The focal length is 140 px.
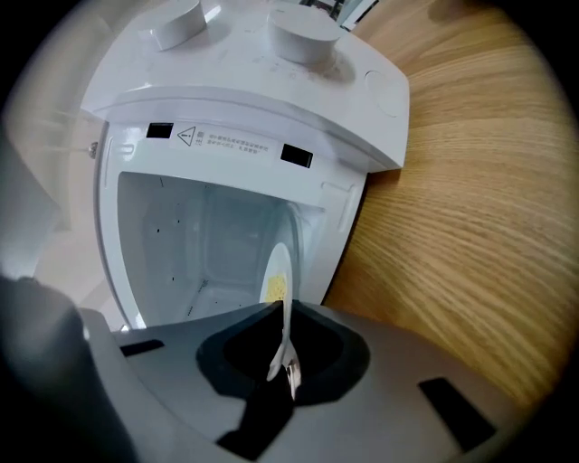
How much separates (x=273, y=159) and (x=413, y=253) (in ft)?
0.395

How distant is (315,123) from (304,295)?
0.150m

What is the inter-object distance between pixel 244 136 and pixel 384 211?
129 mm

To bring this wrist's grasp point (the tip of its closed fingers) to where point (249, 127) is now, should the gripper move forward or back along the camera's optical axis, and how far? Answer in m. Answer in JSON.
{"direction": "back", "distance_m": 0.041}

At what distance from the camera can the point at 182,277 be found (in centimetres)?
24.5

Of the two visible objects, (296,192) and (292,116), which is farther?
(296,192)

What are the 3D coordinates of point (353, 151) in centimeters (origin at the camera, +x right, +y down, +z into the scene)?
(4.3, -5.6, 7.8)

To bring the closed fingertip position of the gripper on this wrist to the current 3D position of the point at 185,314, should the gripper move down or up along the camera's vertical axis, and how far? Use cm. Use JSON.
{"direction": "down", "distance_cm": 11.9}

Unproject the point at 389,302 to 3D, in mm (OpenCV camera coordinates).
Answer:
(83, 56, 91)

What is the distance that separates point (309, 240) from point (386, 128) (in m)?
0.109

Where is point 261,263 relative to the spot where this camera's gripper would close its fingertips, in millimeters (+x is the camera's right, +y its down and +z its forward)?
(-73, 26, 266)

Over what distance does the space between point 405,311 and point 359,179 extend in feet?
0.359

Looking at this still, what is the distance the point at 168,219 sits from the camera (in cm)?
17.6

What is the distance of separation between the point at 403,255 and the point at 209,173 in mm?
153

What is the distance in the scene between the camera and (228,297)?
33.5 centimetres

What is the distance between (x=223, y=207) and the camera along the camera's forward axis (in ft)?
1.015

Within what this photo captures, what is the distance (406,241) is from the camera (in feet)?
0.288

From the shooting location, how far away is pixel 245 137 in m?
0.070

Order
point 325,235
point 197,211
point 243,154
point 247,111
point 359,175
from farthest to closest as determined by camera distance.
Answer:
1. point 197,211
2. point 325,235
3. point 359,175
4. point 243,154
5. point 247,111

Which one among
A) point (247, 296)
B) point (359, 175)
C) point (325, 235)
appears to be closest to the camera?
point (359, 175)

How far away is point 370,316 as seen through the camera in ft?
0.343

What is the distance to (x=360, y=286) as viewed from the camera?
0.411ft

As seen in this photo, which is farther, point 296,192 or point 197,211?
point 197,211

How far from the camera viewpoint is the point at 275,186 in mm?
90

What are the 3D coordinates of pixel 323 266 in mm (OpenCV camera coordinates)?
(34, 31, 134)

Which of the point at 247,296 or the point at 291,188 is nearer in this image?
the point at 291,188

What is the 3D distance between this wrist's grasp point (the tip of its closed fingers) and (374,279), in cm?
8.7
